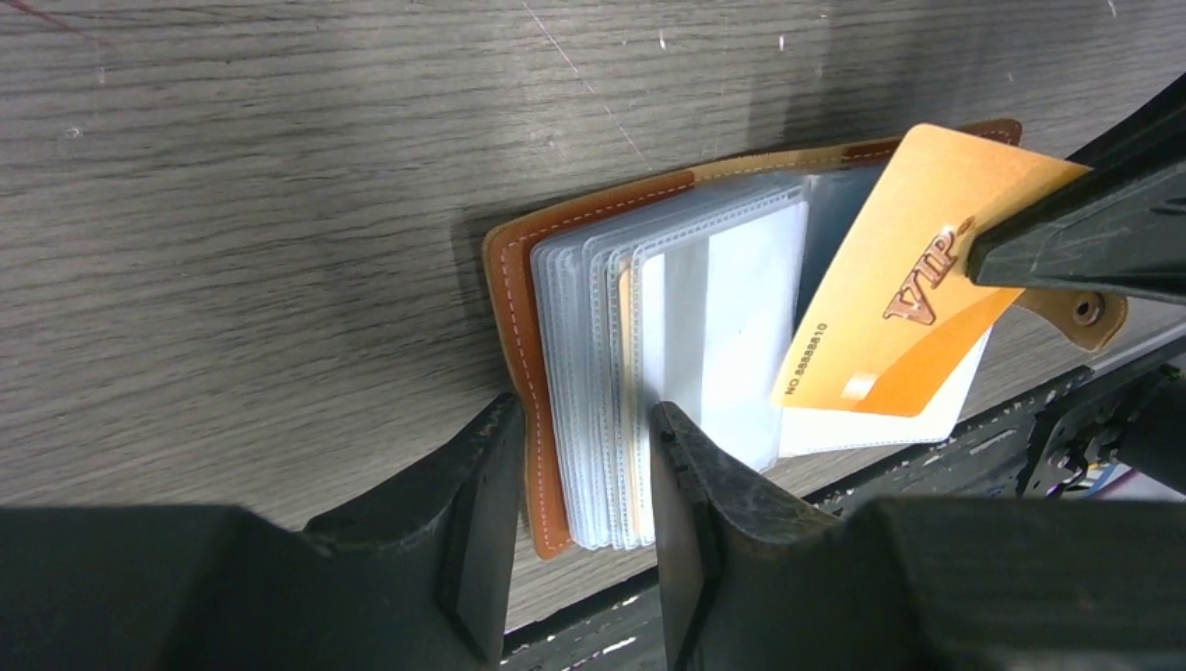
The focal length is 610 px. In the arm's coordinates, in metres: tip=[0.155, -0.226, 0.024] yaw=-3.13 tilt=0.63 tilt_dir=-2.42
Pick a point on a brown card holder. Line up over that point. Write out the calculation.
Brown card holder: at (512, 238)
Spot straight below the gripper: (582, 411)
Offset right in the image: about -0.012 m
Offset up in the image: about 0.044 m
Image right, in the arm's axes = (cos(yaw), sin(yaw)) = (cos(-3.13), sin(-3.13)) = (-1.000, -0.012)
Image up, in the arm's axes = (-sin(yaw), cos(yaw)) = (0.012, -1.000)
Move = offset right * image right + offset up * image up = -0.012 * (-1.000, -0.012) + 0.044 * (0.012, -1.000) = (0.013, -0.044) m
New position = tip + move = (0.155, -0.226) + (0.013, -0.044) = (0.168, -0.270) m
Distance to move = sqrt(0.013^2 + (-0.044)^2) = 0.046 m
Lined up before the move (within 0.02 m)? 0.046 >= 0.02, so no
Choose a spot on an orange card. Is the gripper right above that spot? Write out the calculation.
Orange card: at (899, 315)
Spot straight below the gripper: (582, 411)
Offset right in the image: about 0.083 m
Offset up in the image: about 0.017 m
Image right, in the arm's axes = (cos(yaw), sin(yaw)) = (cos(-3.13), sin(-3.13)) = (-1.000, -0.012)
Image up, in the arm's axes = (-sin(yaw), cos(yaw)) = (0.012, -1.000)
Move = offset right * image right + offset up * image up = 0.083 * (-1.000, -0.012) + 0.017 * (0.012, -1.000) = (-0.083, -0.018) m
New position = tip + move = (0.155, -0.226) + (-0.083, -0.018) = (0.072, -0.244) m
Distance to move = sqrt((-0.083)^2 + (-0.018)^2) = 0.085 m
Lined up (within 0.02 m)? 0.085 >= 0.02, so no
